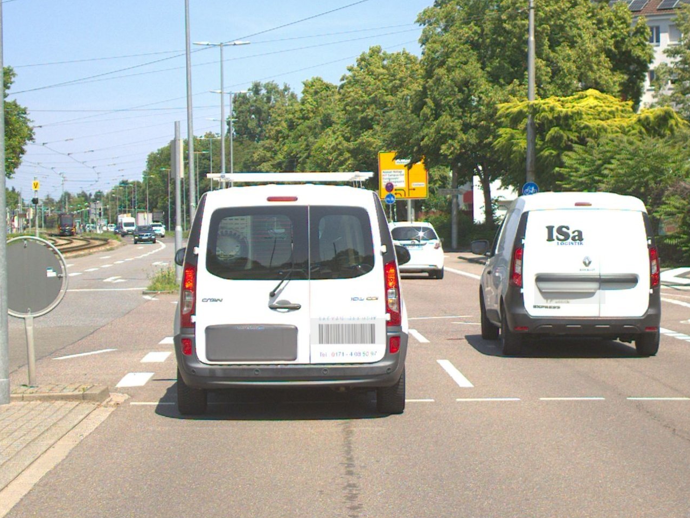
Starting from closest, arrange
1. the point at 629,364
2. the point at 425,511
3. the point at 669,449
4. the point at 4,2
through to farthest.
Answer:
the point at 425,511 → the point at 669,449 → the point at 4,2 → the point at 629,364

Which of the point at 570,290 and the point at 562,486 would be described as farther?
the point at 570,290

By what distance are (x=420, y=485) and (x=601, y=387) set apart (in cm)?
613

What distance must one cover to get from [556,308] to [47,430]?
7.56 meters

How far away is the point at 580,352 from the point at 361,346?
7728 mm

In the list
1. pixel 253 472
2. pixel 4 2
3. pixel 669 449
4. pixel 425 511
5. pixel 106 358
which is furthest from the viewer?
pixel 106 358

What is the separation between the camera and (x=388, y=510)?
31.5 ft

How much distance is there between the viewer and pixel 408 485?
34.4 feet

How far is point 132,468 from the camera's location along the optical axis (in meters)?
11.2

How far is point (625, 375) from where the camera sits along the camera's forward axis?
17.5 metres

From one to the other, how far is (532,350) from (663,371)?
6.30 ft

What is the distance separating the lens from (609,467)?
11.2 m

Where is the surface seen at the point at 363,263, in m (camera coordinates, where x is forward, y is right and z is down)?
(13.69, 0.14, 0.04)

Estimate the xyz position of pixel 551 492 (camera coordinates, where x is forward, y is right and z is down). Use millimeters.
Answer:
(10122, 1129, 1269)

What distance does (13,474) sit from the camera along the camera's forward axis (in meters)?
10.8

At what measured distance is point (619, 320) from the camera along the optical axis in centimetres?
1907

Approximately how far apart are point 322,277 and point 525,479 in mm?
2990

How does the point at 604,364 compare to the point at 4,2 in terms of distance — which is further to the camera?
the point at 604,364

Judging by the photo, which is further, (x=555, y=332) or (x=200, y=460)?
(x=555, y=332)

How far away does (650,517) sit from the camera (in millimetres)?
9258

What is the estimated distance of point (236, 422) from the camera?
13.5 m

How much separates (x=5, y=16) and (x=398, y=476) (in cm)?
585

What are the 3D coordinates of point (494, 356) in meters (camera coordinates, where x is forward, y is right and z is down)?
(19.76, 1.60, 1.03)
